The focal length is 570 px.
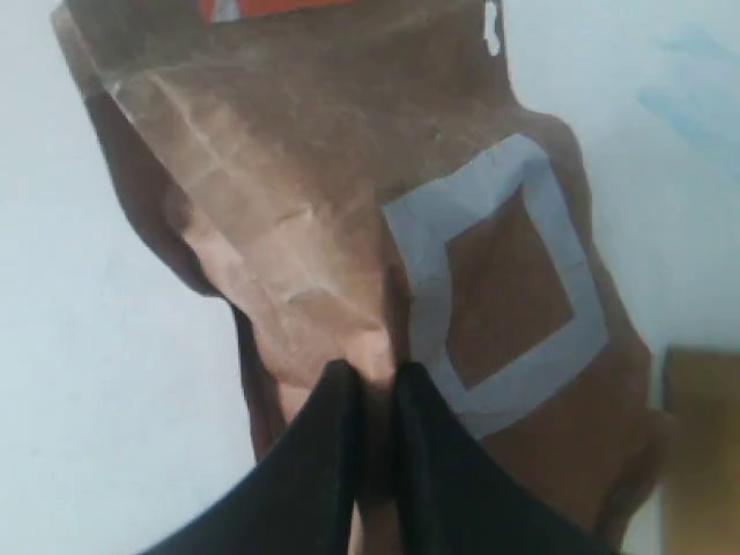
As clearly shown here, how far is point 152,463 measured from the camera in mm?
214

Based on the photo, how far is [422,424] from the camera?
0.288ft

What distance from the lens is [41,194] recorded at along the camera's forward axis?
0.695ft

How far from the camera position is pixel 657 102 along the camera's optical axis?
27.9 centimetres

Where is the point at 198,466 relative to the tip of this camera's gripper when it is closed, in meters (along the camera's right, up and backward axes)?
(-0.066, -0.050, -0.097)

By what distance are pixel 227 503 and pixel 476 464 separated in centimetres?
3.4

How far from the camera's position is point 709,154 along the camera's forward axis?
0.925ft

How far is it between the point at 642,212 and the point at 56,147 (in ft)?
0.828

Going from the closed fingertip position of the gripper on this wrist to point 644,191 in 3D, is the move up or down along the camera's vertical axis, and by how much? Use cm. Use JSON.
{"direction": "up", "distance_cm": 6.0}

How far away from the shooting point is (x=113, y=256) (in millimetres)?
216

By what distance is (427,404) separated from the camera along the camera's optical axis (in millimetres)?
96

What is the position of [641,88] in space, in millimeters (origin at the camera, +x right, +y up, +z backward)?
(131, 79, -277)

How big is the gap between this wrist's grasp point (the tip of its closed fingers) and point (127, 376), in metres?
0.133

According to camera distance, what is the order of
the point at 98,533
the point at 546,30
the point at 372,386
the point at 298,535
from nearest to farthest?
the point at 298,535
the point at 372,386
the point at 98,533
the point at 546,30

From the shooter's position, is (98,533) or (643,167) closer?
(98,533)

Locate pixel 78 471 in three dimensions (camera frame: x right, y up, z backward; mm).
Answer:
(-105, -80, -208)

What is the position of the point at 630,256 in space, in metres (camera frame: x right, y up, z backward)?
(0.121, -0.002, -0.266)

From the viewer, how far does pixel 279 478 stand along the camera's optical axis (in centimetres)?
7.6

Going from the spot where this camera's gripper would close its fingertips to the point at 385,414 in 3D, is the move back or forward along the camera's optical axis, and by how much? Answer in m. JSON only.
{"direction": "back", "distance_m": 0.022}

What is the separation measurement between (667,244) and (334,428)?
23.7 cm

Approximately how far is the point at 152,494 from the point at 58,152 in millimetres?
132

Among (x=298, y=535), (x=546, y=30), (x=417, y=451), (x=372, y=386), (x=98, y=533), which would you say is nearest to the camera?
(x=298, y=535)

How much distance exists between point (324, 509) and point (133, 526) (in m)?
0.179

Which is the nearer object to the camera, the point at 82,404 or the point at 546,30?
the point at 82,404

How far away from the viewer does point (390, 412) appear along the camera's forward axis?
9.7 centimetres

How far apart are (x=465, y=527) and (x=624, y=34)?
278 mm

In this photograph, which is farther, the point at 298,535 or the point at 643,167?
the point at 643,167
